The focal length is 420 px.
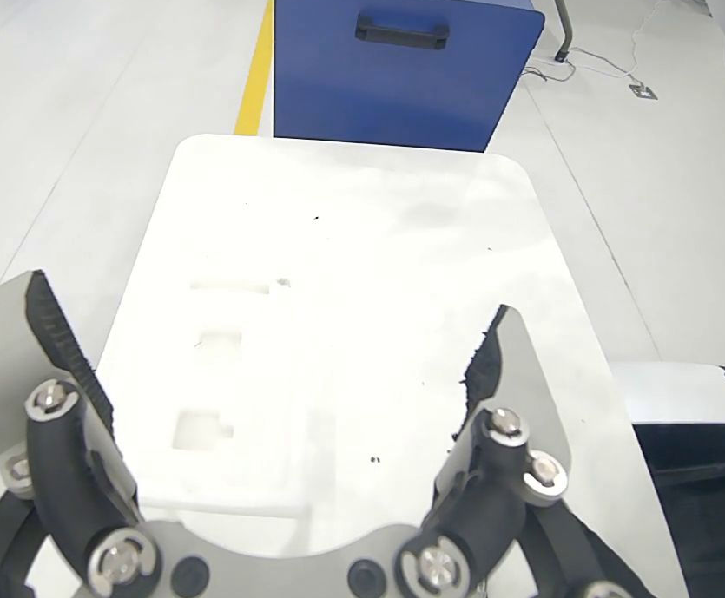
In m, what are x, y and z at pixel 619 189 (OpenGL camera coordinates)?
(1.048, 0.450, -1.865)

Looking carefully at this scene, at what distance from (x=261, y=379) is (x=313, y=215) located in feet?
0.937

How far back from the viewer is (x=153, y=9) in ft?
7.189

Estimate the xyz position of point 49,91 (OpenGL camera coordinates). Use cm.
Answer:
(-144.6, 97.9, -164.4)

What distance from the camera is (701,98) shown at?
248.3cm

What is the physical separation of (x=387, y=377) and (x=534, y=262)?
29.7 centimetres

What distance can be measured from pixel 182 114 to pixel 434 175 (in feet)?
4.768

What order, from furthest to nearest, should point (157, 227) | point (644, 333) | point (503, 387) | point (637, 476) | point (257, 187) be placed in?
point (644, 333)
point (257, 187)
point (157, 227)
point (637, 476)
point (503, 387)

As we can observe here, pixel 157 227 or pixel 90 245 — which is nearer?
pixel 157 227

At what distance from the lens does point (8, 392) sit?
70mm

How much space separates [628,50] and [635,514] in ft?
10.391

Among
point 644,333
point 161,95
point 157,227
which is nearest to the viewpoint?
point 157,227

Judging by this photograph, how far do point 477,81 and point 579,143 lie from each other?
156.1 cm

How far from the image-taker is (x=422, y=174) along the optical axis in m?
0.719

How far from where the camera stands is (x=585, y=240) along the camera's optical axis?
165.5cm

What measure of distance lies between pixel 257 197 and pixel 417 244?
25.1 centimetres

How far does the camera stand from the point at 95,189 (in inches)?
53.79

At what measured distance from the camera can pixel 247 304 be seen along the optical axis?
1.561ft

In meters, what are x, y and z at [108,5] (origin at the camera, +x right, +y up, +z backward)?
(-1.515, 1.802, -2.174)

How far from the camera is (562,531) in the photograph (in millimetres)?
82

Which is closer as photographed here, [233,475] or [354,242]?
[233,475]

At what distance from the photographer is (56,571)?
0.300 metres

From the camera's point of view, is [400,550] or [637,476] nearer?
[400,550]
